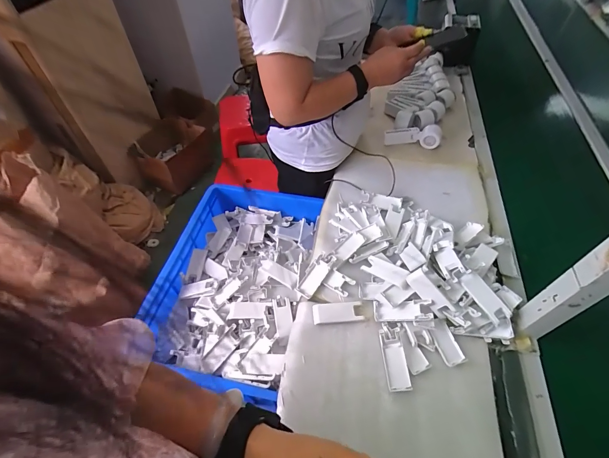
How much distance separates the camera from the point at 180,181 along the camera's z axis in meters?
1.679

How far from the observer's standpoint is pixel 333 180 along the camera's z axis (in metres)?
0.868

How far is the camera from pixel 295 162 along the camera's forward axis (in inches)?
33.71

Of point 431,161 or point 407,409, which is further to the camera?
point 431,161

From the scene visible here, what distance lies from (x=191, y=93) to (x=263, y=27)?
1.205 meters

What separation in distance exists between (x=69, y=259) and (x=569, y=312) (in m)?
1.364

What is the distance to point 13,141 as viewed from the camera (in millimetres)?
1190

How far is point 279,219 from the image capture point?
94.5cm

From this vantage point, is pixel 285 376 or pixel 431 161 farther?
pixel 431 161

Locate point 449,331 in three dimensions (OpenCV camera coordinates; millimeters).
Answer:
(276, 194, 595)

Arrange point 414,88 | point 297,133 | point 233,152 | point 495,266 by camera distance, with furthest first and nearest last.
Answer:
point 233,152 > point 414,88 > point 297,133 > point 495,266

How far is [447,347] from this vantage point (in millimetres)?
565

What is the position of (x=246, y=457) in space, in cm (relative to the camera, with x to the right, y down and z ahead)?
(-5.4, 21.5, 29.5)

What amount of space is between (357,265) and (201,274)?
1.367 feet

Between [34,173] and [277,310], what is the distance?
99.6 centimetres

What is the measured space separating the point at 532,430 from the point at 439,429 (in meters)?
0.151

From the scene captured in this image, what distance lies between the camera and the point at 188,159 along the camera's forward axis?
174.2 centimetres

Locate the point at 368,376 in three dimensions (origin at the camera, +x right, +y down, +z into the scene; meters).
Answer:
(0.116, 0.265, 0.563)

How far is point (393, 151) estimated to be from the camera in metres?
0.955

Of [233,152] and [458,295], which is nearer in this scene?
[458,295]

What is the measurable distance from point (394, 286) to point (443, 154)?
529 mm

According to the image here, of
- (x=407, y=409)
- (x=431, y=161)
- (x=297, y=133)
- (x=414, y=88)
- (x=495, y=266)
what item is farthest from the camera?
(x=414, y=88)

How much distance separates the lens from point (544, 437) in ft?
1.659
